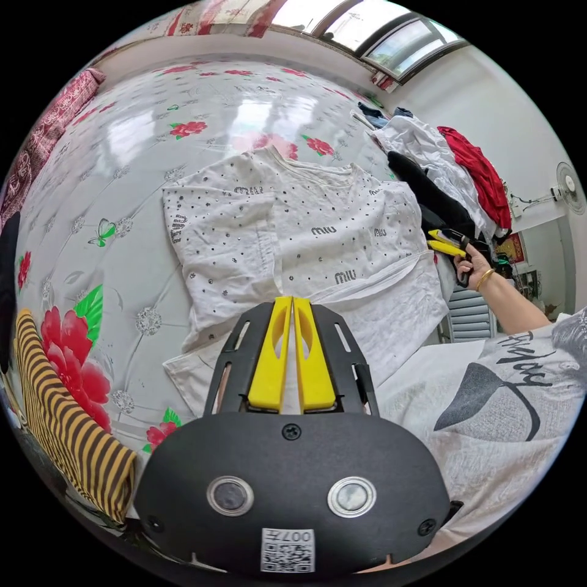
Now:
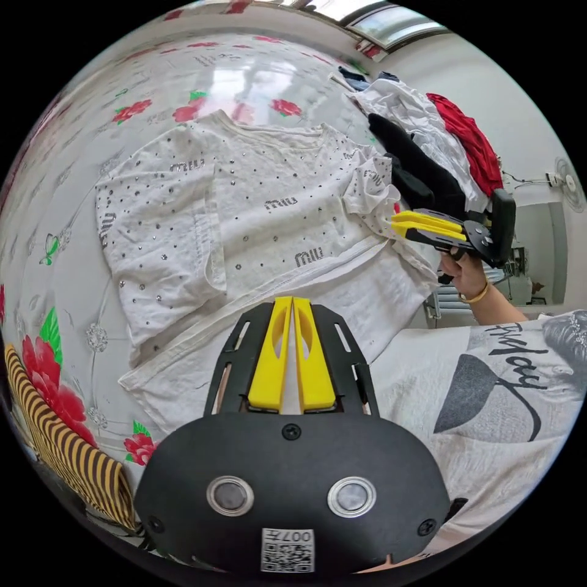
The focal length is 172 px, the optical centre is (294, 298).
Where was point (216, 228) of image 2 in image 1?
[276, 244]
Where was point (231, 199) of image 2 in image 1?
[285, 223]
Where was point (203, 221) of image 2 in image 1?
[266, 237]
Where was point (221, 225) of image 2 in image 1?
[279, 243]
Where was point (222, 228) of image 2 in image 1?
[281, 245]
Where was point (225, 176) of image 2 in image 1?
[281, 204]
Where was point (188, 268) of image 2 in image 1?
[253, 272]
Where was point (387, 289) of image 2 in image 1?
[408, 310]
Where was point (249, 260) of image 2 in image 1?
[299, 274]
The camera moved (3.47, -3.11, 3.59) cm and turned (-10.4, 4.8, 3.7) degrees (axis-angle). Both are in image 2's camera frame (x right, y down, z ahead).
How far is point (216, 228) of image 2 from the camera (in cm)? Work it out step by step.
Same point in image 1: (276, 244)
Lens distortion: too large to triangulate
Depth ≈ 15.8 cm
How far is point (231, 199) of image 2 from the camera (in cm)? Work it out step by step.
Same point in image 1: (285, 223)
Lens distortion: too large to triangulate
Depth ≈ 17.1 cm
